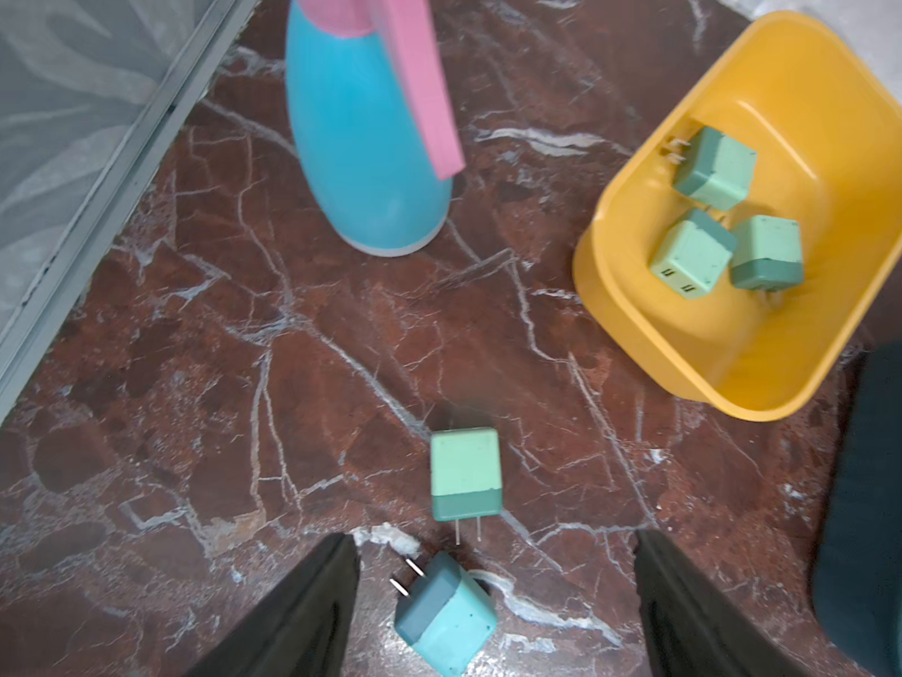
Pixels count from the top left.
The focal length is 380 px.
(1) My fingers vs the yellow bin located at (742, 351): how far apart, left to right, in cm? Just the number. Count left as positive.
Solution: -18.3
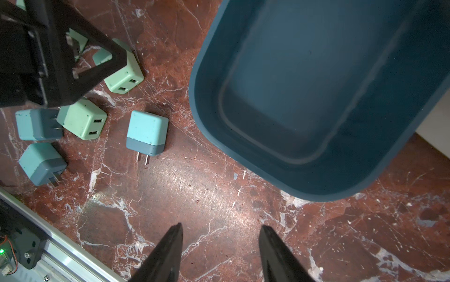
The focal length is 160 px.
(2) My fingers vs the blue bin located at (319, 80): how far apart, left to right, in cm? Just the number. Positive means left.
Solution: -10.7
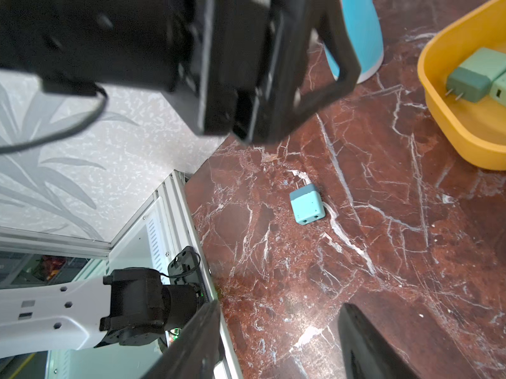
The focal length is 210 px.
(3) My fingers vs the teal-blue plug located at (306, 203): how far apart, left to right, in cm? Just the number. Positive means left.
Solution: -3.9
